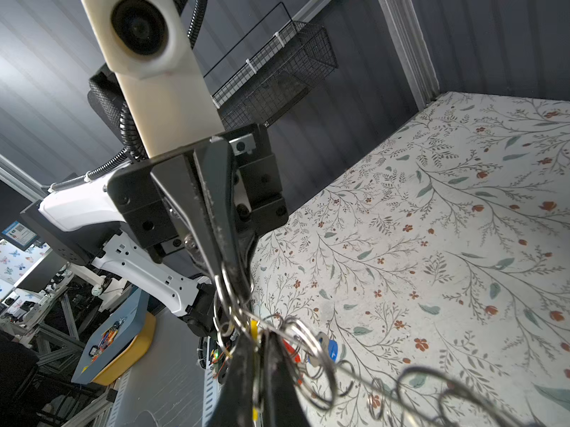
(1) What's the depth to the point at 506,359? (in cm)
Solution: About 30.4 cm.
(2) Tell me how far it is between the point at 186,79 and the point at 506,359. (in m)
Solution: About 0.415 m, straight-line.
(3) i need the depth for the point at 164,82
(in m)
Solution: Depth: 0.115 m.
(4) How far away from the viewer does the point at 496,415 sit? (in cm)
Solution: It's about 28.0 cm away.
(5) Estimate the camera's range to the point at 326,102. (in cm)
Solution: Maybe 70.3 cm.
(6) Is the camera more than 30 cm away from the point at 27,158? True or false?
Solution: true
